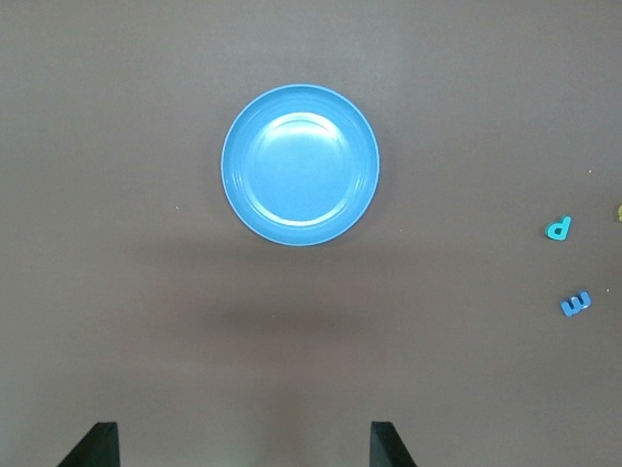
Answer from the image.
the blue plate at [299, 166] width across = 0.196 m
